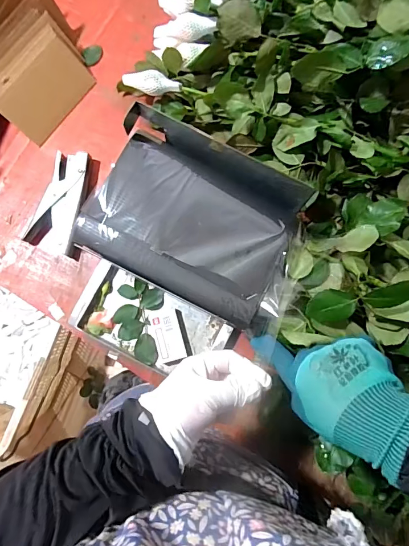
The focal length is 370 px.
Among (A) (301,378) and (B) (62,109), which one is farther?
(B) (62,109)

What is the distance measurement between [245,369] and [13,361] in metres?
1.113

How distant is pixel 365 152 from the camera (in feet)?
1.507

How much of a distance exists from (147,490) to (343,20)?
0.530 metres

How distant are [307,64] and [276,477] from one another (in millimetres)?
468

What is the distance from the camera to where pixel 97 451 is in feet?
0.946

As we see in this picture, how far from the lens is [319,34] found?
44.8 centimetres

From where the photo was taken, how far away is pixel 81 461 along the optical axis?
0.284m

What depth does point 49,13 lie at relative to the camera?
20.90 inches

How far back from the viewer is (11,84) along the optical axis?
1.732 feet

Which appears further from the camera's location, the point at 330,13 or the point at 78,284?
the point at 78,284

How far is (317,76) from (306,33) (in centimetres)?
5.8

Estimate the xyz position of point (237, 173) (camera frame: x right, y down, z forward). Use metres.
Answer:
(0.037, -0.110, 0.411)

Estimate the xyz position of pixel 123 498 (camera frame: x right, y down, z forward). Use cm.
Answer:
(-6.0, 16.8, 27.7)

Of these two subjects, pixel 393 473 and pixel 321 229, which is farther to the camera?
pixel 321 229

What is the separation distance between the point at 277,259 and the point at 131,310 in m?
0.238

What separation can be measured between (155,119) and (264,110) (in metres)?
0.162

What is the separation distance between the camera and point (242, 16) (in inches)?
17.50

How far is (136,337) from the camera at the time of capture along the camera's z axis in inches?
20.70

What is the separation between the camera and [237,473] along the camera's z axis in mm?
377

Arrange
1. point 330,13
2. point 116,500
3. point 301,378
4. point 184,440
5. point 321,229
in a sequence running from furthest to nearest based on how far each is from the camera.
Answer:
point 321,229 → point 330,13 → point 301,378 → point 184,440 → point 116,500

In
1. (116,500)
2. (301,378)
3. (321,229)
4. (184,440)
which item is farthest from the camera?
(321,229)

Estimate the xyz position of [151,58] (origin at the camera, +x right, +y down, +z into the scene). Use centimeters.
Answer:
(-7.2, -29.1, 50.6)
